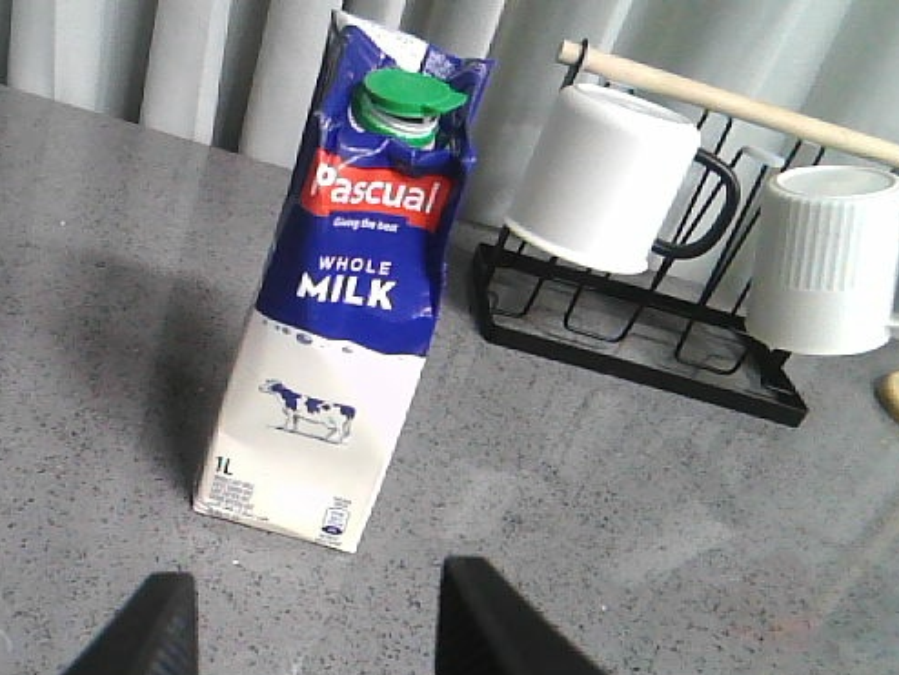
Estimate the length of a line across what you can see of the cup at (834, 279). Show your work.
Actual size ~ 11.2 cm
Opposite edges: (832, 353), (838, 165)
Size in pixels = sqrt((838 - 832)**2 + (353 - 165)**2) = 188 px
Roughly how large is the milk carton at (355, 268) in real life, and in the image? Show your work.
Actual size ~ 20.2 cm
Opposite edges: (278, 531), (423, 41)
Size in pixels = sqrt((423 - 278)**2 + (531 - 41)**2) = 511 px
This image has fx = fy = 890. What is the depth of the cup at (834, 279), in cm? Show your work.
Distance from the camera = focal length * actual size / size in pixels = 890 * 11.2 / 188 = 53.0 cm
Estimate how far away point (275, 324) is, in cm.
31.9
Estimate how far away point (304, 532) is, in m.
0.380
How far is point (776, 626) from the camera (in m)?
0.430
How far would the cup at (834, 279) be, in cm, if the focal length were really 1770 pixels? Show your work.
Distance from the camera = focal length * actual size / size in pixels = 1770 * 11.2 / 188 = 105.4 cm
